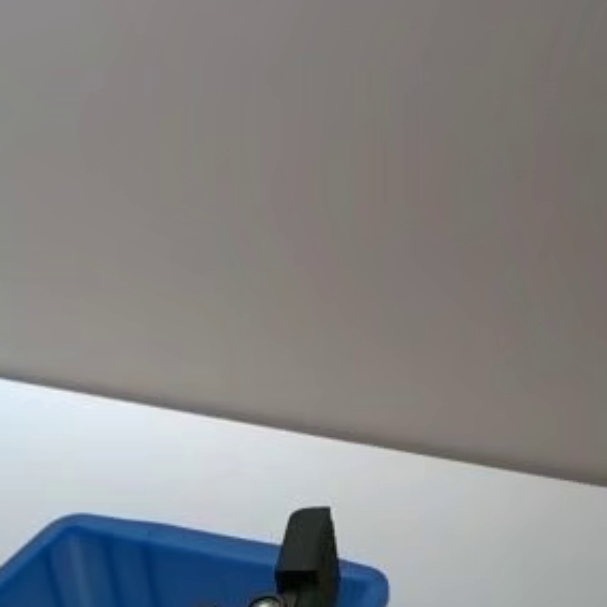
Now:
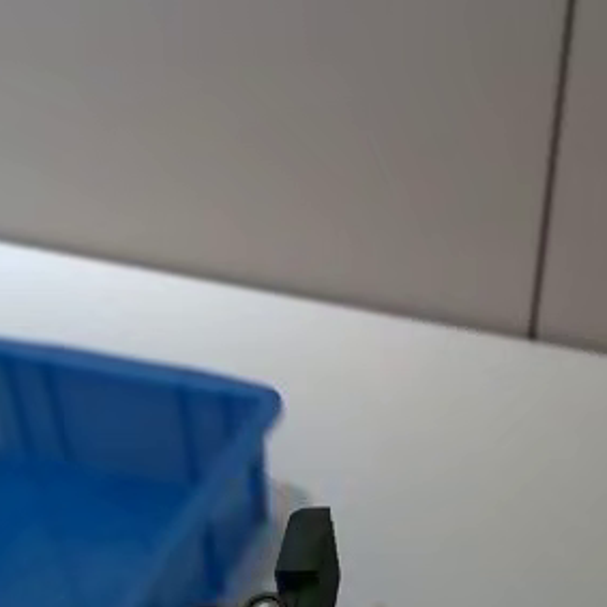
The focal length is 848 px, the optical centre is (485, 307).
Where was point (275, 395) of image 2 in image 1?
[383, 581]
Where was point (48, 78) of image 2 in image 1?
[149, 238]
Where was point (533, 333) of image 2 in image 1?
out of view
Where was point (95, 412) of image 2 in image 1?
[194, 594]
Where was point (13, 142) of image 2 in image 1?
[114, 300]
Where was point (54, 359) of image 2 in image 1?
[154, 539]
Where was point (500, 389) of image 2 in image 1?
out of view
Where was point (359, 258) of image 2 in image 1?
[454, 409]
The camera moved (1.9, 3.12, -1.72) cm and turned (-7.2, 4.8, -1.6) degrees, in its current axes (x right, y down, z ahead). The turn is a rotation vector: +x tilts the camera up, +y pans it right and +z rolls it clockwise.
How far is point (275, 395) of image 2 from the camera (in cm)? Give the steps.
In image 1: (383, 581)
Lens distortion: small
With the camera's turn undone = (383, 581) rotated by (7.2, -4.8, 1.6) degrees = (308, 466)
Disparity in y = 466 - 395 = 71 px
Pixels from centre = 466 - 307 = 159 px
Depth = (focal length · move down - pixels from centre · move ahead) / disparity = (848 · 3.12 - 159 · (-1.72)) / 71 = (2645.76 - (-273.48)) / 71 = 2919.24 / 71 = 41.1 cm
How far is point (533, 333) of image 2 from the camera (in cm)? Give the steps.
In image 1: out of view, so can't triangulate
Depth ≈ 61.1 cm
